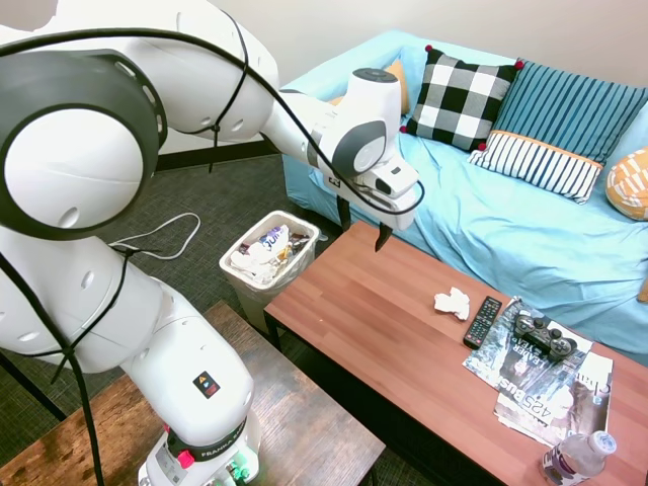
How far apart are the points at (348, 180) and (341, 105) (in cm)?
19.8
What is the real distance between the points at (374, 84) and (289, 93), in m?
0.131
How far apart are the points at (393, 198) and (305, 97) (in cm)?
21.6
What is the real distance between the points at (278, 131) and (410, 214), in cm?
27.1
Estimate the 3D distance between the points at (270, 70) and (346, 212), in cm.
47.4
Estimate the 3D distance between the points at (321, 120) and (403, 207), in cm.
21.0
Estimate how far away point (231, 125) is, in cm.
36.8
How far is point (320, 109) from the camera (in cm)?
57.7
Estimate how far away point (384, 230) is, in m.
0.757
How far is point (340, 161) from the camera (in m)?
0.559
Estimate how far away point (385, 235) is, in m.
0.782
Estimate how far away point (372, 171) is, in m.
0.659
